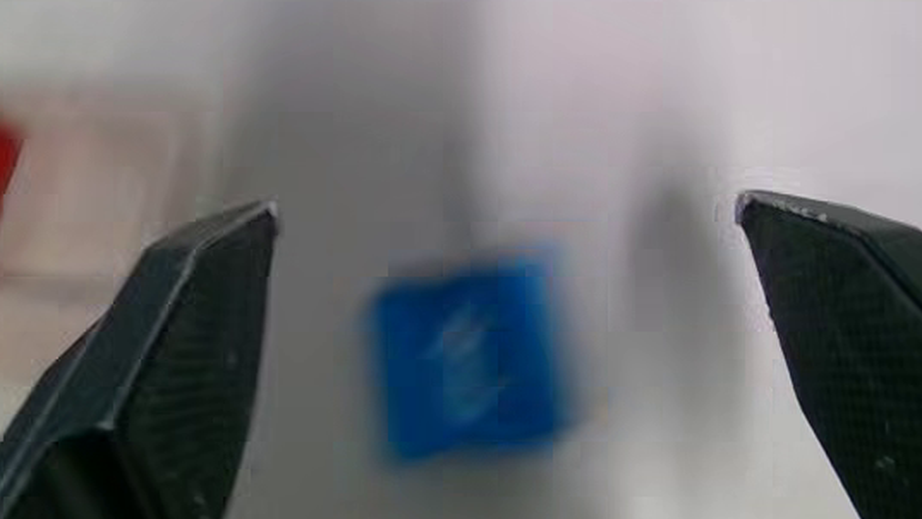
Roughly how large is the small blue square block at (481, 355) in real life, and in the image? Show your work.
Real size ≈ 3.1 cm
Opposite edges: (378, 367), (555, 348)
Size in the image = √((555 − 378)² + (367 − 348)²) = 178 px
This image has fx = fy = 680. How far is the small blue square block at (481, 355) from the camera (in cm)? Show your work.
Depth = focal length × real size / size in the image = 680 × 3.1 / 178 = 11.8 cm
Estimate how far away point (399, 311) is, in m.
0.122
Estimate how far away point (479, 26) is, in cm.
14.4
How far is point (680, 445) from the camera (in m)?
0.112
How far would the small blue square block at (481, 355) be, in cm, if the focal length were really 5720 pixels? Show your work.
Depth = focal length × real size / size in the image = 5720 × 3.1 / 178 = 99.6 cm
